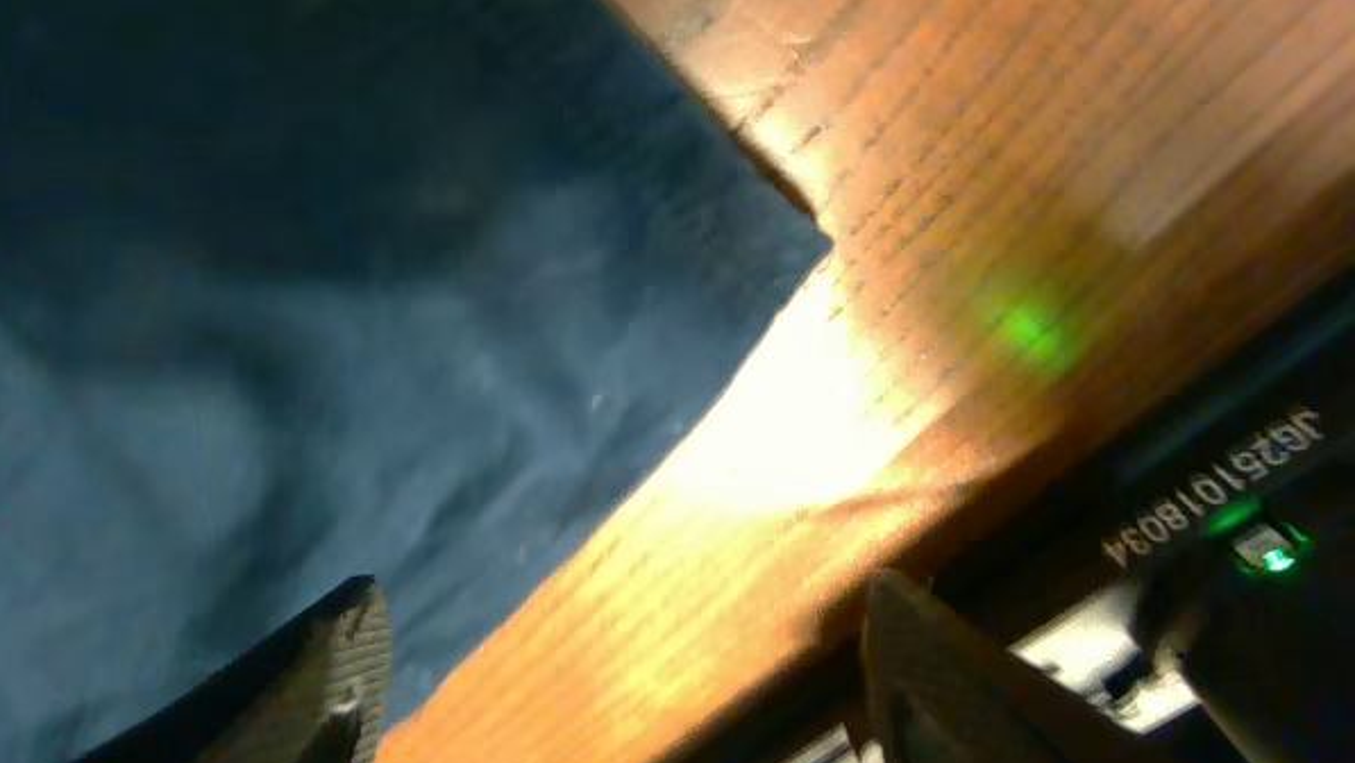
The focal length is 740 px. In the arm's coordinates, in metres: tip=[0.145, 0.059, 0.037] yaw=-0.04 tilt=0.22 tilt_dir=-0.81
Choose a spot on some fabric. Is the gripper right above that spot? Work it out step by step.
Fabric: pixel (359, 262)
Where the gripper would land: (578, 400)
Error right in the image ≈ -0.034 m
Error up in the image ≈ 0.031 m
Image right, in the arm's axes = (cos(yaw), sin(yaw)) = (cos(-0.04), sin(-0.04)) = (0.999, -0.040)
Image up, in the arm's axes = (-sin(yaw), cos(yaw)) = (0.040, 0.999)
Move = error right × image right + error up × image up = -0.034 × (0.999, -0.040) + 0.031 × (0.040, 0.999) = (-0.033, 0.032) m
Goal = tip + move = (0.145, 0.059) + (-0.033, 0.032) = (0.112, 0.091) m
Length of the move = √((-0.033)² + 0.032²) = 0.046 m
Lined up (within 0.02 m)? 0.046 ≥ 0.02, so no
